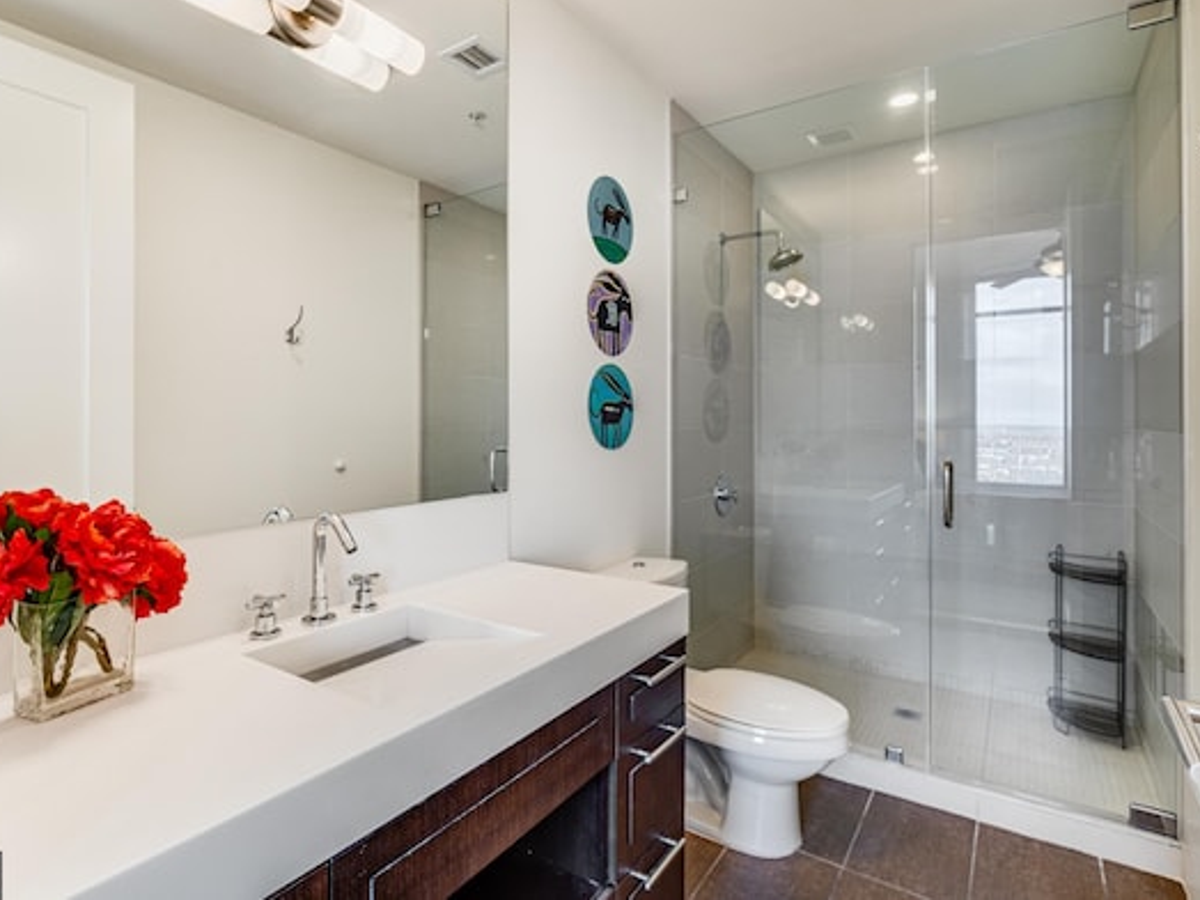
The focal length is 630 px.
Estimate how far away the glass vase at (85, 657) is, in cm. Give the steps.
Edge pixels: (13, 684), (136, 642)
Real size ~ 17.7 cm
Apparent size = sqrt((136 - 13)**2 + (684 - 642)**2) = 130 px
Depth = focal length * real size / apparent size = 630 * 17.7 / 130 = 85.8 cm
